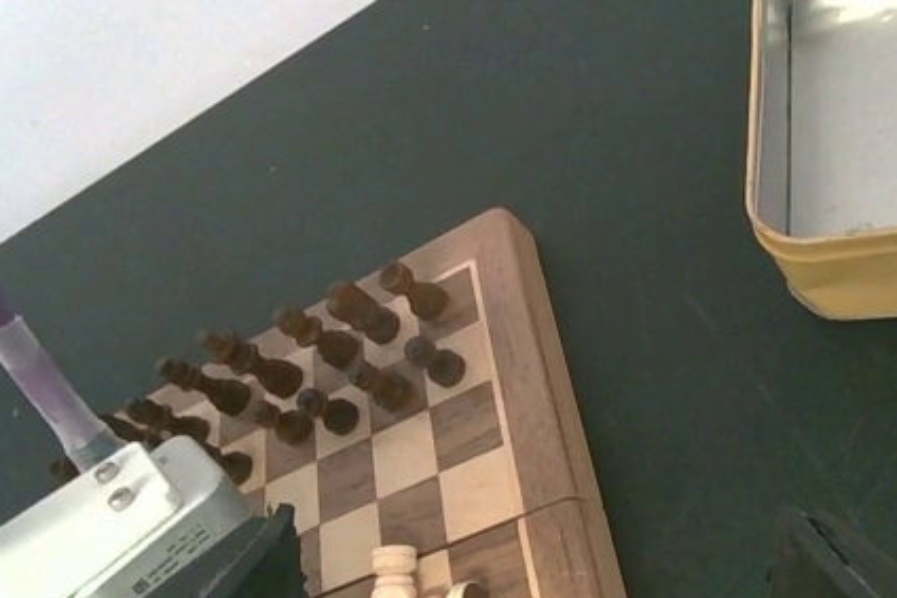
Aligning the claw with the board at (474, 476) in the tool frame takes 20 mm left and 137 mm down.
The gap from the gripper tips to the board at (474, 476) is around 226 mm.
